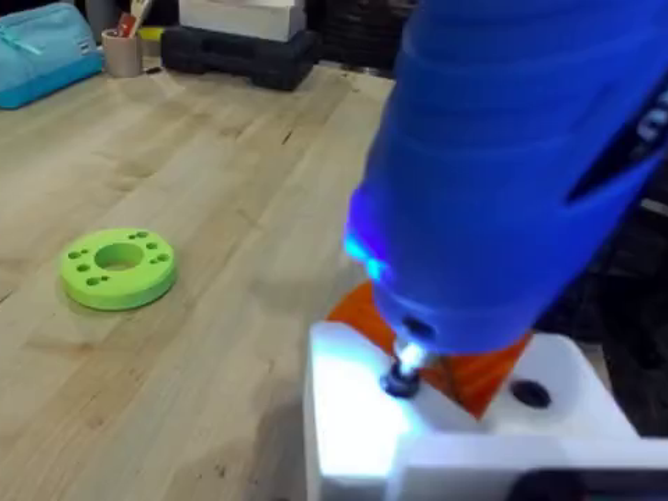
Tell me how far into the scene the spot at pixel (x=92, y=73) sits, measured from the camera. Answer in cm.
76.4cm
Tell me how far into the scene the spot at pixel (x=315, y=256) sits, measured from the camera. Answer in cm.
46.9cm
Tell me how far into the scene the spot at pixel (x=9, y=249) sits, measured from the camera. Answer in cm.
41.2cm
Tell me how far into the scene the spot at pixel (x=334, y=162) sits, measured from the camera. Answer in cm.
63.5cm
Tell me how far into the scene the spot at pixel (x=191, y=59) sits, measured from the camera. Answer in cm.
81.3cm
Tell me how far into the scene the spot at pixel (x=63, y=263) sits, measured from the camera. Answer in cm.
38.0cm
